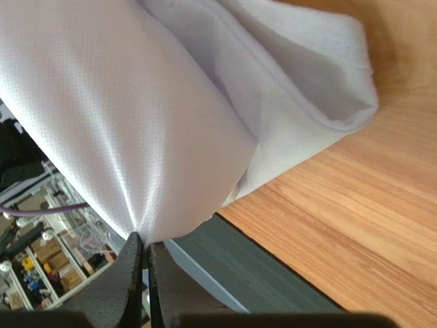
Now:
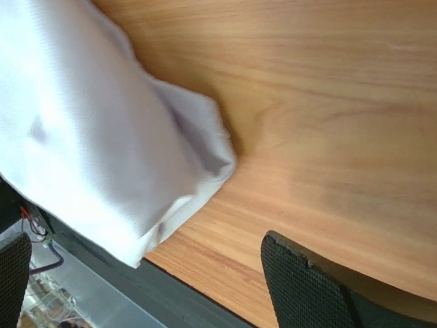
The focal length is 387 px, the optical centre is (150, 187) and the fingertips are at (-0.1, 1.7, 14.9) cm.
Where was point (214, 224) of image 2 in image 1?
[346, 197]
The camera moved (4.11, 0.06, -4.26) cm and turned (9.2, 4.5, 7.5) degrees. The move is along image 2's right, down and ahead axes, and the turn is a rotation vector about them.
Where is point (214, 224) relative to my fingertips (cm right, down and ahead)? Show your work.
In image 1: (346, 197)
Lens distortion: small
With the camera's turn undone = (346, 197) rotated by (-9.2, -4.5, -7.5) degrees = (315, 235)
Shift in x = 315 - 214 = 101 px
Pixels from centre = 315 - 150 = 165 px
Depth = (focal length * move right - pixels from centre * move ahead) / shift = (387 * 4.11 - 165 * (-4.26)) / 101 = (1590.57 - (-702.9)) / 101 = 2293.47 / 101 = 22.7 cm
Right of the camera = (x - centre x) * depth / focal length = (214 - 150) * 22.7 / 387 = 3.8 cm
Down from the camera = (y - centre y) * depth / focal length = (224 - 187) * 22.7 / 387 = 2.2 cm
Offset = (right, down, depth) - fingertips = (3.8, 2.2, 22.7) - (-0.1, 1.7, 14.9) = (3.9, 0.5, 7.8) cm
Is that point where the fingertips would close? no
